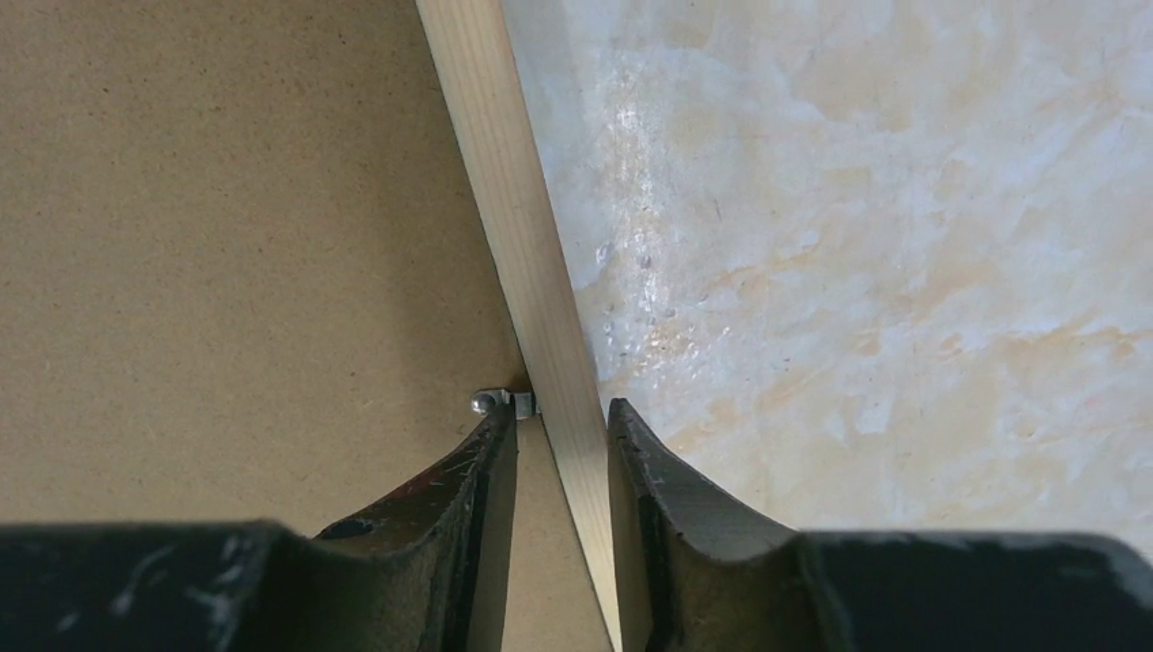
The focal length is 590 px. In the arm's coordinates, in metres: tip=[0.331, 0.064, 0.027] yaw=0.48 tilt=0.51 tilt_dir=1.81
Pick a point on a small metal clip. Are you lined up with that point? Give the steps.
Small metal clip: pixel (486, 394)
Spot straight below the gripper: (558, 399)
Error right in the image ~ -0.019 m
Error up in the image ~ 0.002 m
Image right, in the arm's axes = (cos(yaw), sin(yaw)) = (cos(0.48), sin(0.48)) = (0.887, 0.462)
Image up, in the arm's axes = (-sin(yaw), cos(yaw)) = (-0.462, 0.887)
Move = error right * image right + error up * image up = -0.019 * (0.887, 0.462) + 0.002 * (-0.462, 0.887) = (-0.018, -0.007) m
New position = tip + move = (0.331, 0.064) + (-0.018, -0.007) = (0.313, 0.057) m
Length of the move = sqrt((-0.018)**2 + (-0.007)**2) = 0.019 m
Lined up (within 0.02 m)? 0.019 < 0.02, so yes
